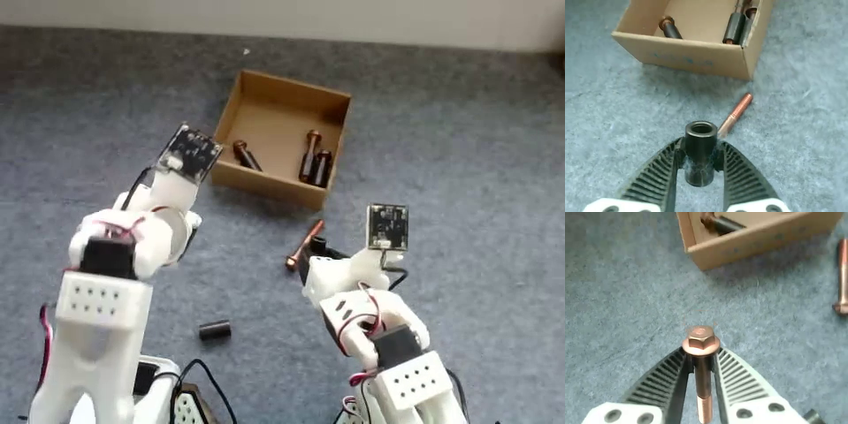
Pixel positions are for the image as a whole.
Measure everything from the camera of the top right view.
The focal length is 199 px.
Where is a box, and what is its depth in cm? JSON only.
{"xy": [694, 54], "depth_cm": 19.5}
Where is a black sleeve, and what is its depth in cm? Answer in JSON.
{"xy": [698, 152], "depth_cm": 10.9}
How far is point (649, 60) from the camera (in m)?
0.252
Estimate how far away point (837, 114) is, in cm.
16.9
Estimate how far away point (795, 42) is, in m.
0.205
